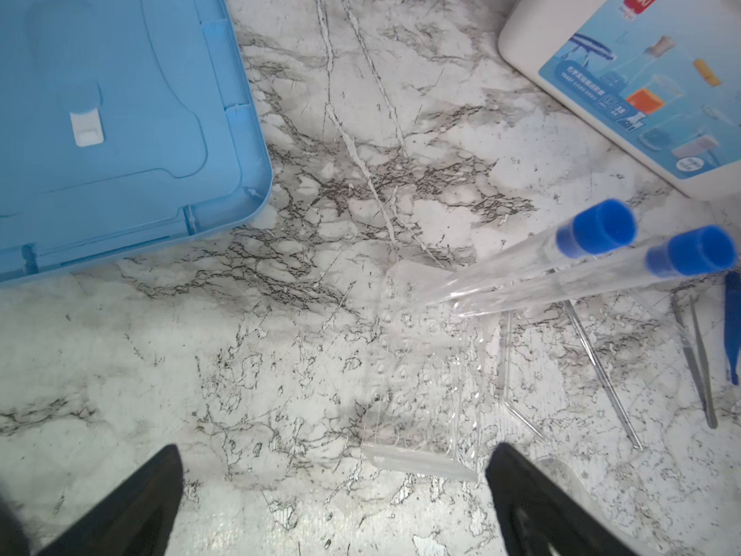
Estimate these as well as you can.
1. With the camera's rightward direction counted as positive, is the sideways correction the gripper needs to line up with the blue cap @ (599, 230) positive or negative?
positive
2. Which piece, left or right, would the blue cap @ (599, 230) land in if the picture were sliced top to bottom at a point between the blue lid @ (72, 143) and the blue cap @ (599, 230)?
right
3. Turned upside down, would this picture show the blue lid on the gripper's right?
yes
